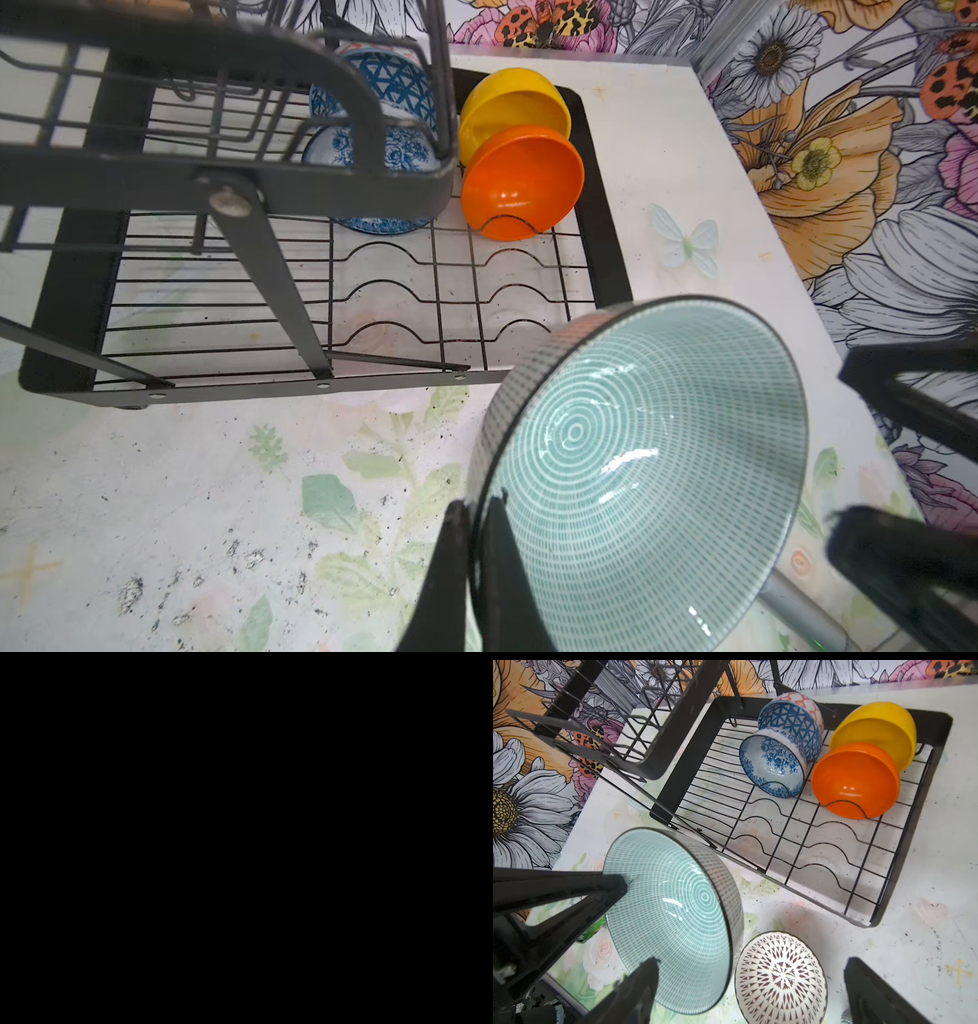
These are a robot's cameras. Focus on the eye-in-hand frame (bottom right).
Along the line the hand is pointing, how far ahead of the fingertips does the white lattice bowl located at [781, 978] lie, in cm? 12 centimeters forward.
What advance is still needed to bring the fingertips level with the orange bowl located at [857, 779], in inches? 10 inches.
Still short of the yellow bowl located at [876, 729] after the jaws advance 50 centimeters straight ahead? no
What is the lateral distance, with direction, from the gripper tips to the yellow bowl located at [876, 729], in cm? Should be 17 centimeters to the right.
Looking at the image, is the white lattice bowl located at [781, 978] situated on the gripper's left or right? right
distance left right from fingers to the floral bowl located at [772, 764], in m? 0.04 meters to the right to line up with the floral bowl located at [772, 764].
